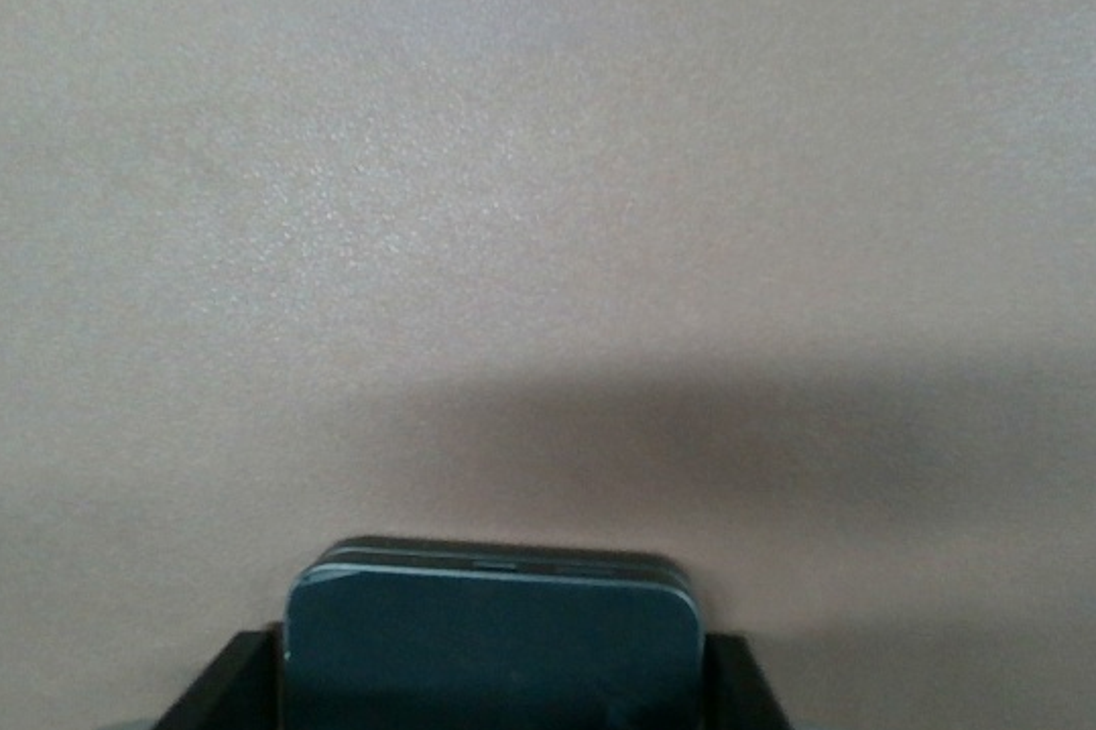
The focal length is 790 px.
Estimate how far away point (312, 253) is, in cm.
14.7
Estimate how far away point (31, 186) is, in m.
0.149
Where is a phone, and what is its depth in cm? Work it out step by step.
Pixel: (493, 700)
Edges: (283, 697), (698, 697)
Span in pixels = 698 - 283 = 415 px
Actual span ≈ 7.1 cm
Distance = focal length × actual span / span in pixels = 790 × 7.1 / 415 = 13.5 cm
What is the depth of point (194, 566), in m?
0.152
